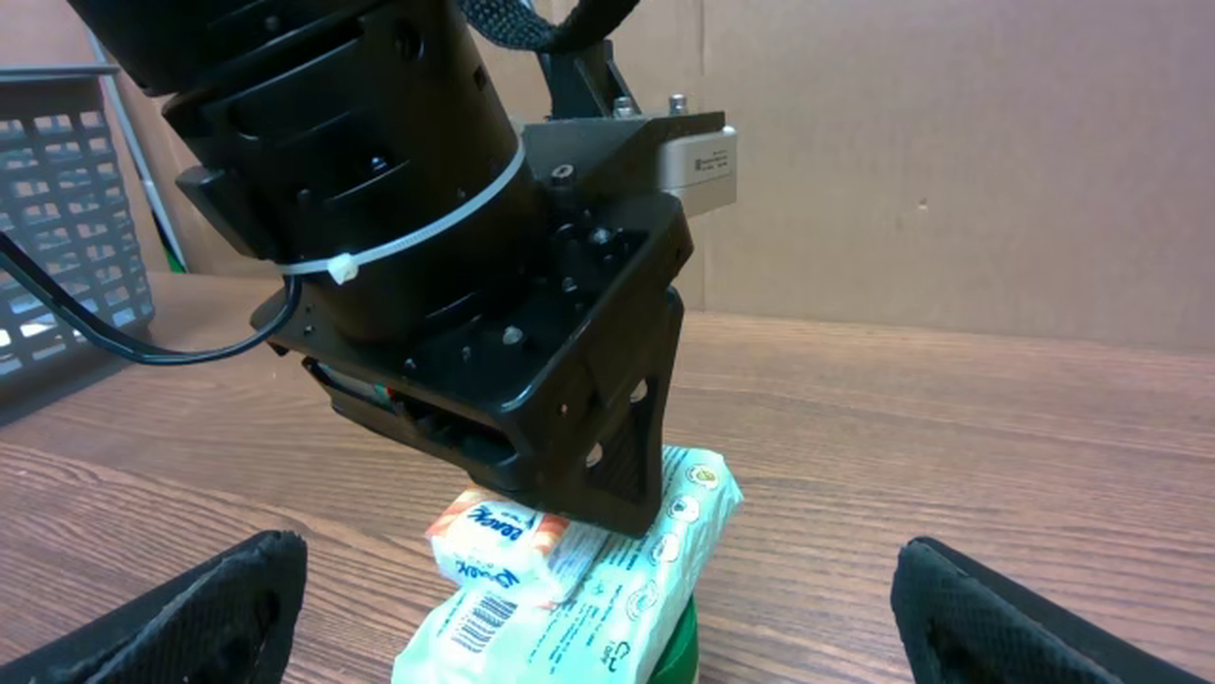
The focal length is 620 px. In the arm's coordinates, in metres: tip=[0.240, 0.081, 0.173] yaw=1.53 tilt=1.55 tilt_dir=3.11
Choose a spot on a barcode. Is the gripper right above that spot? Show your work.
Barcode: pixel (490, 614)
Spot straight below the gripper: below the image
Gap right in the image: about -0.036 m
Gap up in the image: about 0.049 m
Image right, in the arm's axes = (cos(yaw), sin(yaw)) = (cos(1.53), sin(1.53)) = (0.041, 0.999)
Image up, in the arm's axes = (-sin(yaw), cos(yaw)) = (-0.999, 0.041)
Move = gap right * image right + gap up * image up = -0.036 * (0.041, 0.999) + 0.049 * (-0.999, 0.041) = (-0.050, -0.034) m
Goal = tip + move = (0.240, 0.081) + (-0.050, -0.034) = (0.190, 0.047) m
Distance to move = sqrt((-0.050)^2 + (-0.034)^2) = 0.060 m
Lined up (within 0.02 m)? 0.060 >= 0.02, so no
